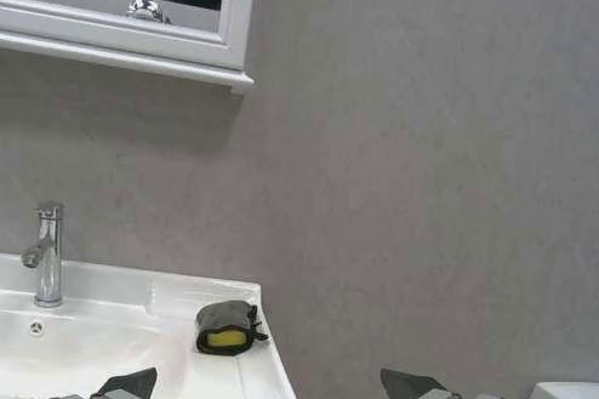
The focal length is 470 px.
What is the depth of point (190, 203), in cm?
77.2
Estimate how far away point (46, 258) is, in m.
0.725
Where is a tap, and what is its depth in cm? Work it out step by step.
Pixel: (43, 256)
Edge pixels: (41, 306), (42, 203)
Size in the image = sqrt((42 - 41)^2 + (306 - 203)^2) = 103 px
Real size ≈ 16.5 cm
Depth = focal length * real size / size in the image = 470 * 16.5 / 103 = 75.3 cm
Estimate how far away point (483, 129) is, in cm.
76.8
